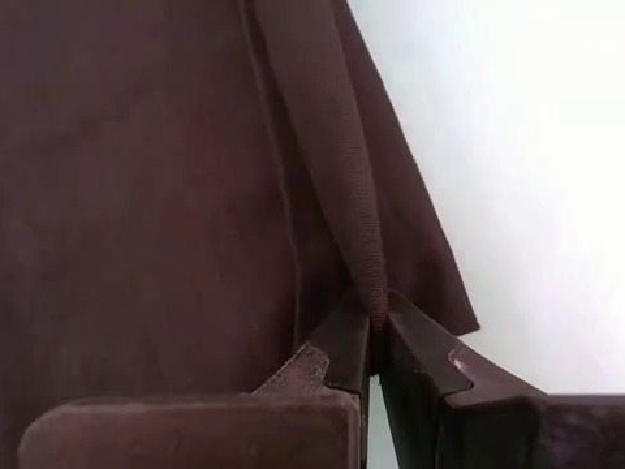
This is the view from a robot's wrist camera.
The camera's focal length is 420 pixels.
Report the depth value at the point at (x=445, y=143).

Roughly 11.7 cm from the viewpoint.

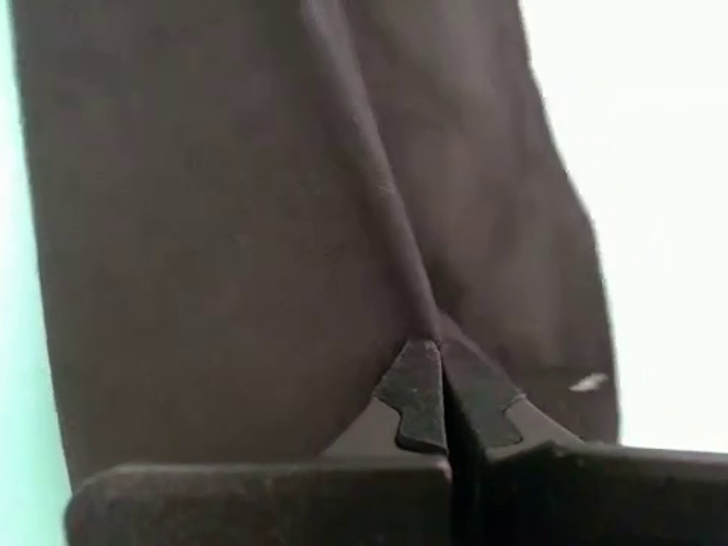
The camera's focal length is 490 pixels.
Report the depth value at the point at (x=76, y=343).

Roughly 11.4 cm from the viewpoint.

